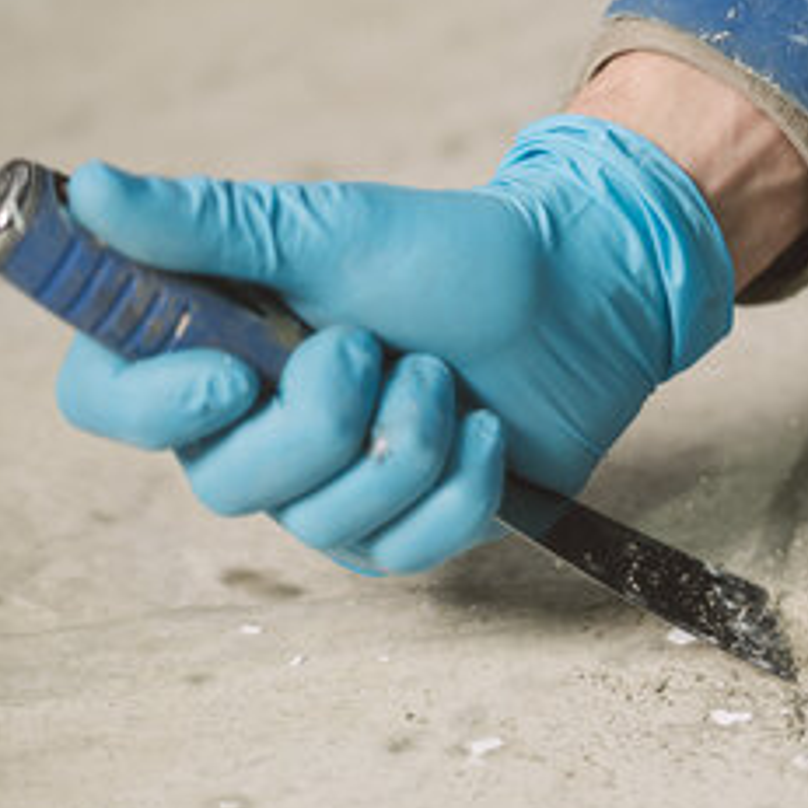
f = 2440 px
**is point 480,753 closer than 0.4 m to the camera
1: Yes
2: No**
2

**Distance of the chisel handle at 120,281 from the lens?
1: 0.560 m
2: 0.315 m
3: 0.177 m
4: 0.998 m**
1

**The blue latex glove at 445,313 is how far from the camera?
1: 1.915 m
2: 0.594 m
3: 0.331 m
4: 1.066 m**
2

